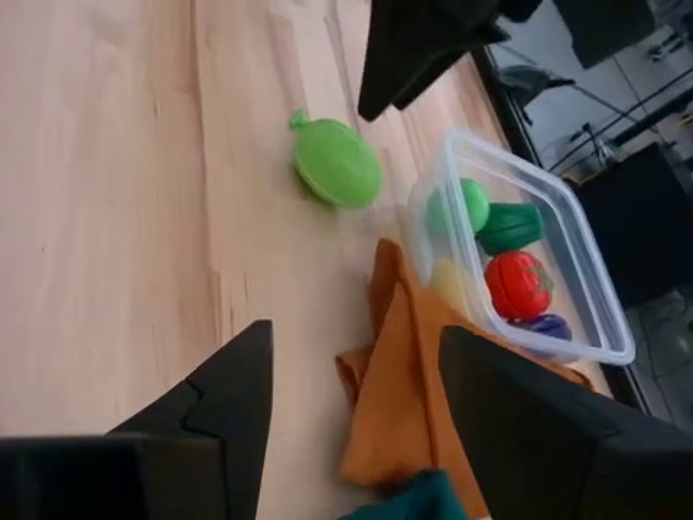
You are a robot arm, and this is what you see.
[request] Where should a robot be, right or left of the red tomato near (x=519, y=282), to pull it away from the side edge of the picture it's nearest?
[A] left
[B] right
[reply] [A] left
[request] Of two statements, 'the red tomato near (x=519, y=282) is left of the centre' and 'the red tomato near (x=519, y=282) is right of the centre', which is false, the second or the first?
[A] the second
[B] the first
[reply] [B] the first
